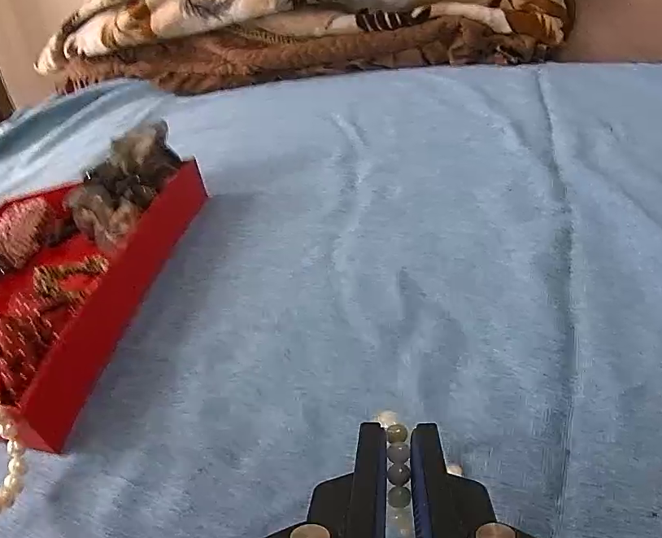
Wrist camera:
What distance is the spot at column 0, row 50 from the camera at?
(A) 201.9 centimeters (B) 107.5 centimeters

B

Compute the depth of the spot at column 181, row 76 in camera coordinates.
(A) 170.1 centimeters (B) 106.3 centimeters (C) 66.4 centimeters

C

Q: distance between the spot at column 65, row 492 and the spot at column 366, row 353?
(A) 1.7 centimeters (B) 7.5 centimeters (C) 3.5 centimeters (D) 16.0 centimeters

D

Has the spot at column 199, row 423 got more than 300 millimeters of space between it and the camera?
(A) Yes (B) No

B

